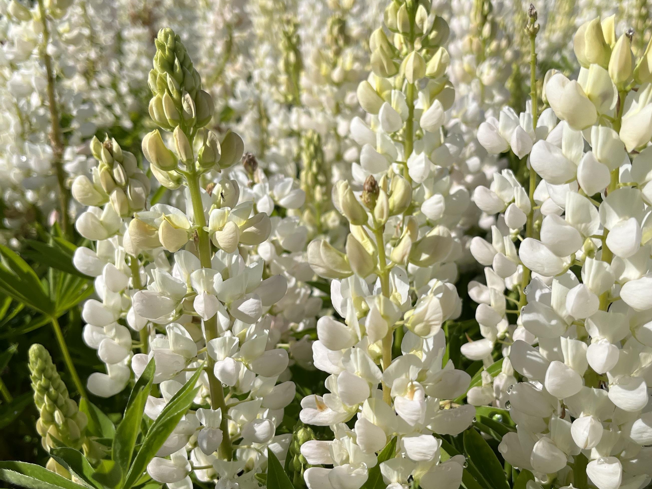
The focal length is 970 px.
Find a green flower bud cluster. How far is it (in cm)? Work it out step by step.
Position in the image: (183, 119)
Edge pixels: (163, 30), (195, 169)
Size in the image = √((195 − 163)² + (169 − 30)²) = 143 px
True size ≈ 5.8 cm
Distance from the camera = focal length × true size ÷ size in the image = 970 × 5.8 ÷ 143 = 39.3 cm
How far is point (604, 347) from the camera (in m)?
0.344
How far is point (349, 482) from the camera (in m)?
0.350
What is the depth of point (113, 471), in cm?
36.3
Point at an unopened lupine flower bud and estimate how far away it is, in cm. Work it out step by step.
Position in the image: (54, 404)
Edge pixels: (32, 345), (87, 453)
Size in the image = √((87 − 32)² + (453 − 345)²) = 121 px
True size ≈ 5.3 cm
Distance from the camera = focal length × true size ÷ size in the image = 970 × 5.3 ÷ 121 = 42.5 cm
